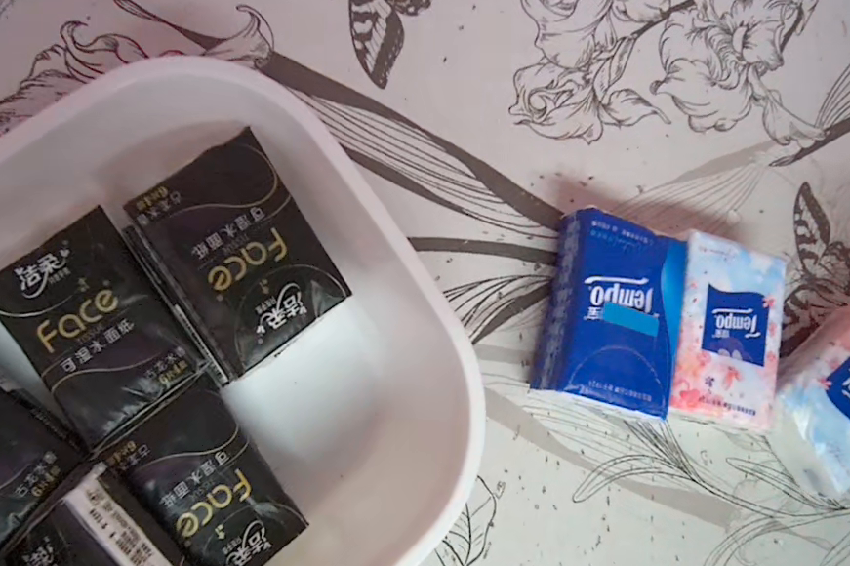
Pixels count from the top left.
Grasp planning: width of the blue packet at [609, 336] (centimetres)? 5.4cm.
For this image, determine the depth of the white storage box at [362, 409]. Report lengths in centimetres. 26.1cm.
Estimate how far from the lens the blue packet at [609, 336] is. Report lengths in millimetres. 258mm.
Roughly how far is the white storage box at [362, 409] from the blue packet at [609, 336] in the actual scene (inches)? 4.0in.
